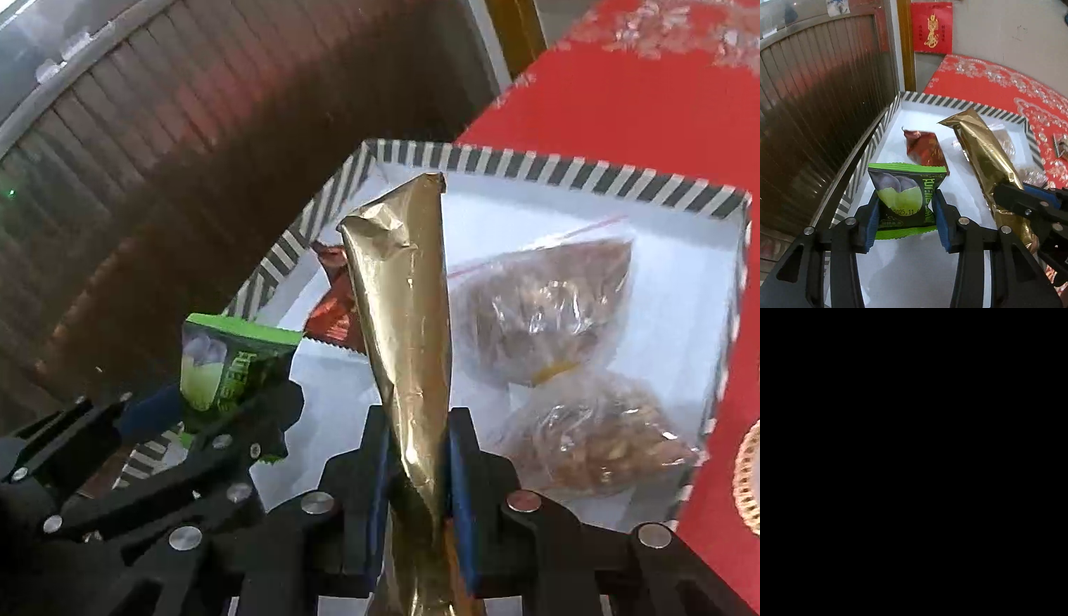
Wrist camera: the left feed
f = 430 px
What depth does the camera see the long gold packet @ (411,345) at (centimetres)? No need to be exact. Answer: approx. 12 cm
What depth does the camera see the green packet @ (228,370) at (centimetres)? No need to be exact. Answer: approx. 15 cm
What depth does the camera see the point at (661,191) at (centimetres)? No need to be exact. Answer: approx. 16 cm
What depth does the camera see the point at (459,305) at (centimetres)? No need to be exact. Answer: approx. 17 cm
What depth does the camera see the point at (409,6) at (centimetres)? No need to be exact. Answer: approx. 46 cm
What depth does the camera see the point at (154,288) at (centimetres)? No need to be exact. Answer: approx. 39 cm
